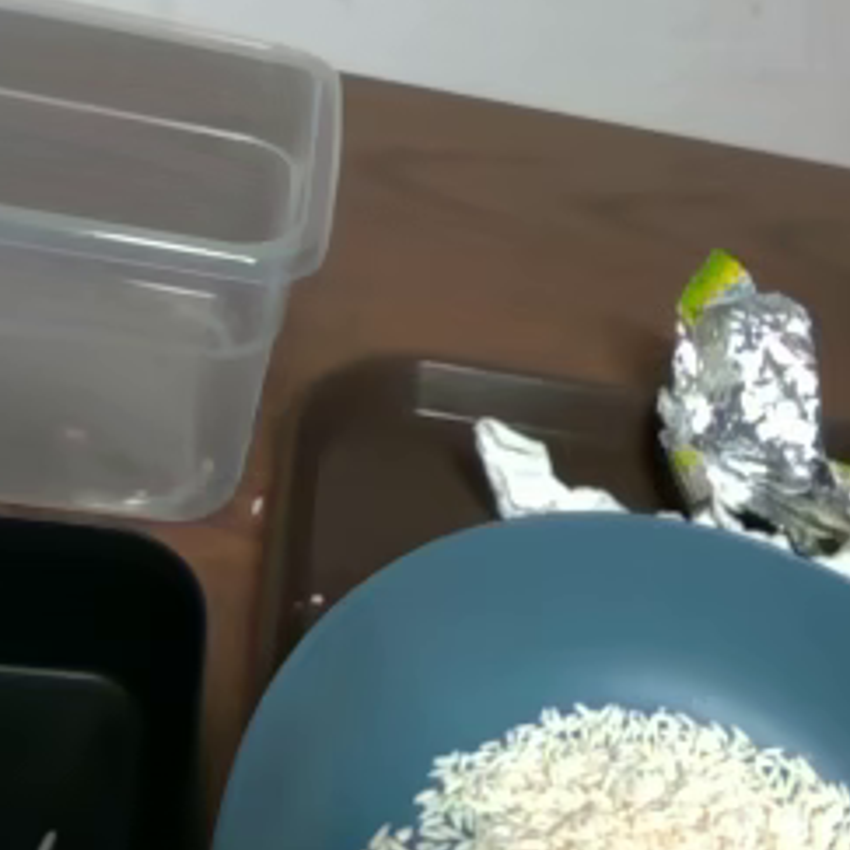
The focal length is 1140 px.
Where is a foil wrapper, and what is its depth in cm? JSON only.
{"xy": [746, 442], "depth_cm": 36.0}
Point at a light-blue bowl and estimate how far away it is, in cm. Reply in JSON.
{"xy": [557, 610], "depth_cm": 28.6}
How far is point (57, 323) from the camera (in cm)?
27.7
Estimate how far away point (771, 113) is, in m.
0.643
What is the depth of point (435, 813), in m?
0.258
